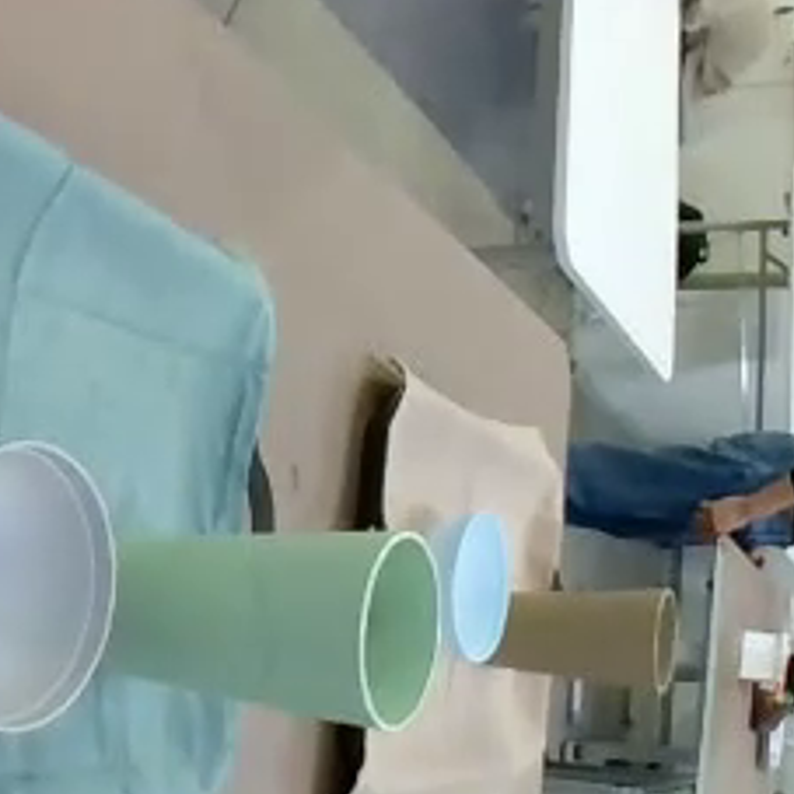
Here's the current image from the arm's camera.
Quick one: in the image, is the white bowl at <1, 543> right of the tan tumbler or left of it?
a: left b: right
a
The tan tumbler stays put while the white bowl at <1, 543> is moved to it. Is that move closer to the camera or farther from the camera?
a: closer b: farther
b
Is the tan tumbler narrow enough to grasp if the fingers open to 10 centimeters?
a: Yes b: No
a
